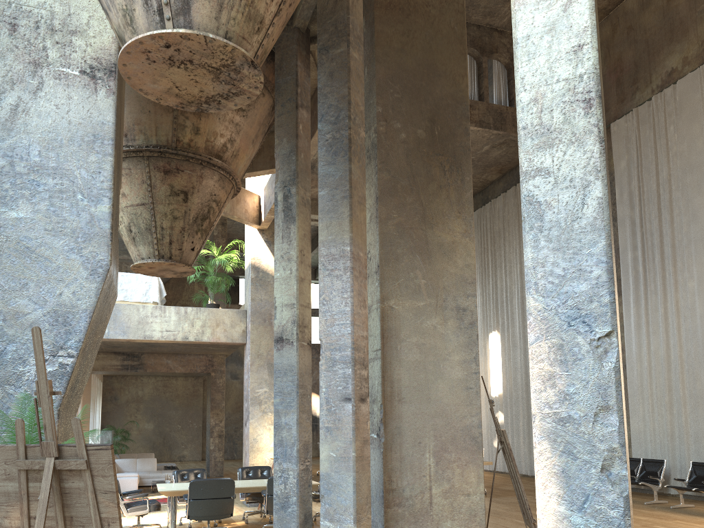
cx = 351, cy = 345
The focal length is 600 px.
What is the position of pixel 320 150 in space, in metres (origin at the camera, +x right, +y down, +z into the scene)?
(-0.28, -1.70, 5.27)

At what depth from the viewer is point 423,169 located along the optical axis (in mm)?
6238

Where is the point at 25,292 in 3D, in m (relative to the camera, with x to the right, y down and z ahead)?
(-2.53, -0.41, 4.68)

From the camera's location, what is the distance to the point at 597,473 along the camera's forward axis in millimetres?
2216

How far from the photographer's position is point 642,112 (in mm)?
13612

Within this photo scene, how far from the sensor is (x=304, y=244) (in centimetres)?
698

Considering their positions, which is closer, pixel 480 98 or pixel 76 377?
pixel 76 377

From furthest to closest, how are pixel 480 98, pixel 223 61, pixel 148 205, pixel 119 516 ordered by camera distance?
1. pixel 480 98
2. pixel 148 205
3. pixel 223 61
4. pixel 119 516

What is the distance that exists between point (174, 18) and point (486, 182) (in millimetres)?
17744

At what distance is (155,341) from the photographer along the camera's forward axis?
40.2 feet

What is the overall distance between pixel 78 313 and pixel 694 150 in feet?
40.7

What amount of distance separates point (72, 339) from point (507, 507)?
9.05 m

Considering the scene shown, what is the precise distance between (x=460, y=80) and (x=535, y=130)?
4556 millimetres

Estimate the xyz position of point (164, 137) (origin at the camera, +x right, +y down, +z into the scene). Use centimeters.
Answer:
(-223, -249, 720)

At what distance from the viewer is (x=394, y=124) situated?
244 inches

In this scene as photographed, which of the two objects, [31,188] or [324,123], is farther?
[324,123]

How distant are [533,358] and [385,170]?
164 inches

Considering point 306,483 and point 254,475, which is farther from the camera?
point 254,475

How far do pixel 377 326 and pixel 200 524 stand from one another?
18.9 feet

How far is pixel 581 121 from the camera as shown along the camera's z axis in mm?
2378

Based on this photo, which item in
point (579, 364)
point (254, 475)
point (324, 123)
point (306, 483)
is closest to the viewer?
point (579, 364)

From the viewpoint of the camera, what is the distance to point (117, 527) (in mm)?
3038

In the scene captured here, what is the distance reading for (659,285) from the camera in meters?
13.0
